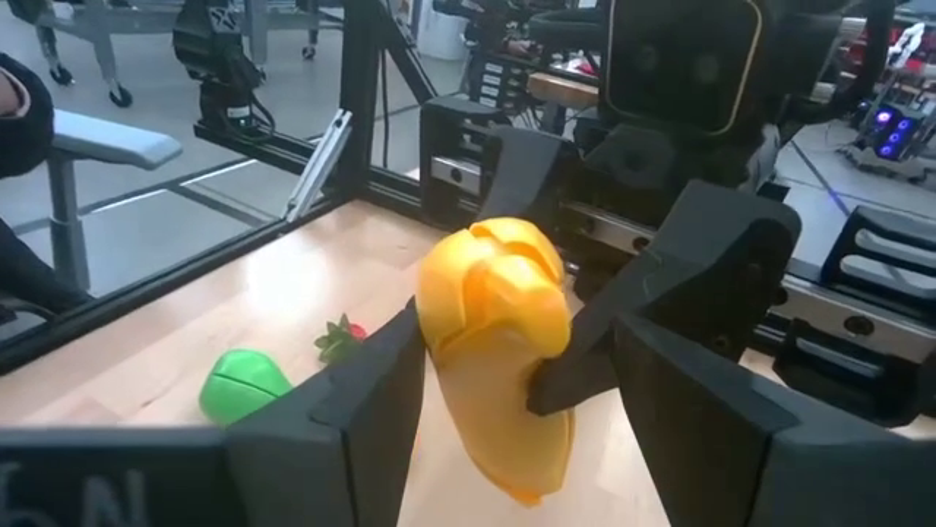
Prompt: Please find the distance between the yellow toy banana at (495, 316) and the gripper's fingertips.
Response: ~1.2 inches.

